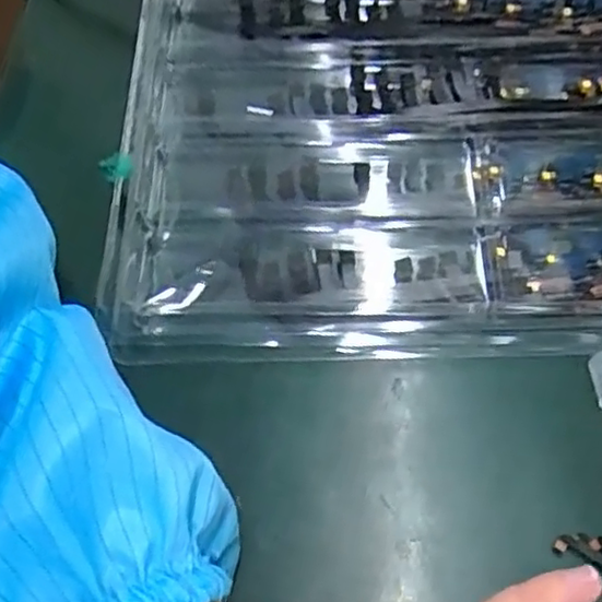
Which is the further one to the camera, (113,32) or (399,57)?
(113,32)

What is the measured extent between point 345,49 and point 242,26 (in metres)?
0.053

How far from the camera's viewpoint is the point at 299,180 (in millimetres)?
293

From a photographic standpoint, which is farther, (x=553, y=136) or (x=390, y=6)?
(x=390, y=6)

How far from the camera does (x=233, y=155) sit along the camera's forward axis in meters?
0.299

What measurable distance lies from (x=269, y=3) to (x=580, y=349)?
7.93 inches

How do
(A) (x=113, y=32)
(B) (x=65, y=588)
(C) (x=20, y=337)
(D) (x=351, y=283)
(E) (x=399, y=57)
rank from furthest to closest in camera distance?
(A) (x=113, y=32) > (E) (x=399, y=57) > (D) (x=351, y=283) > (C) (x=20, y=337) > (B) (x=65, y=588)

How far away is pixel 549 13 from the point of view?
0.322m

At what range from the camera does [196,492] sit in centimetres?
19.3

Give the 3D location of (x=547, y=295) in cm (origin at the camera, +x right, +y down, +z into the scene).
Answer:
(8.8, -0.1, 25.4)

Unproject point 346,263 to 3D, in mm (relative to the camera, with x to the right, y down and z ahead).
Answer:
(18, -13, 271)

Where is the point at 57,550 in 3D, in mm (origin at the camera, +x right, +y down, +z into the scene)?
(-55, 56, 158)

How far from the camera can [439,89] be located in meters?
0.310

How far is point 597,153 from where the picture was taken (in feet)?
0.936

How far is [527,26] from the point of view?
1.043 ft

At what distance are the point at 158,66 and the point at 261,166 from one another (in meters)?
0.064

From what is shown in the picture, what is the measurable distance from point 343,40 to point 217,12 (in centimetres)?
6.4

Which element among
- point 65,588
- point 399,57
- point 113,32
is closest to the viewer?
point 65,588

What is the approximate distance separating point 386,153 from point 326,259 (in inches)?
2.02

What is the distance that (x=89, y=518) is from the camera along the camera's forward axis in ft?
0.537

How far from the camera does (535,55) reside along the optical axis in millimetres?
312

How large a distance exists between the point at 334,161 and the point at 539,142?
0.080m

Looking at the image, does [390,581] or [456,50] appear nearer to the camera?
[390,581]
